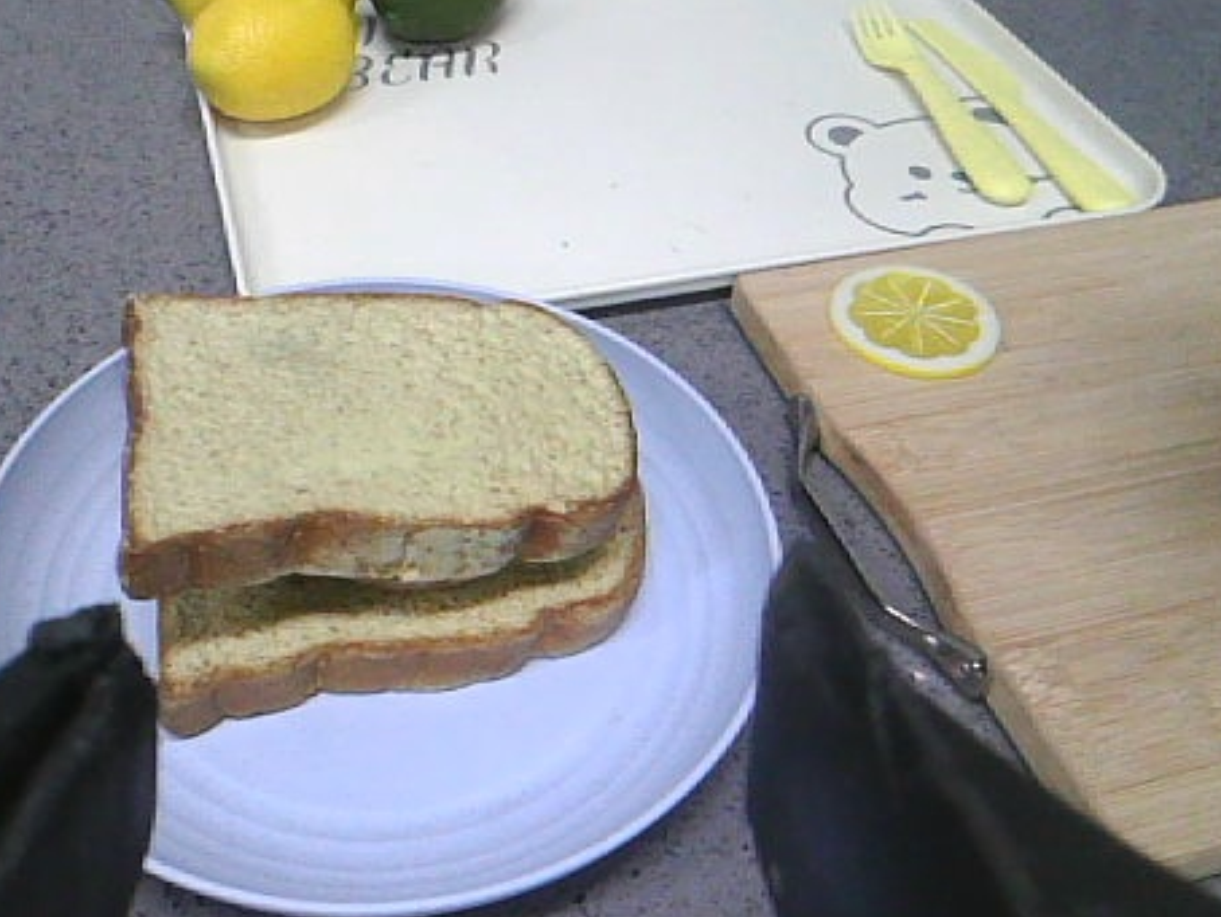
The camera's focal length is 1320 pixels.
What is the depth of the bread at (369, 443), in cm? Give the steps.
True span ≈ 13.8 cm
Edges: (128, 448), (636, 438)
Span in the image = √((636 − 128)² + (448 − 438)²) = 508 px
Distance from the camera = focal length × true span ÷ span in the image = 1320 × 13.8 ÷ 508 = 35.9 cm
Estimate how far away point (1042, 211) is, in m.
0.537
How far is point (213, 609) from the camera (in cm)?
35.6
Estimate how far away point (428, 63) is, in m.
0.617
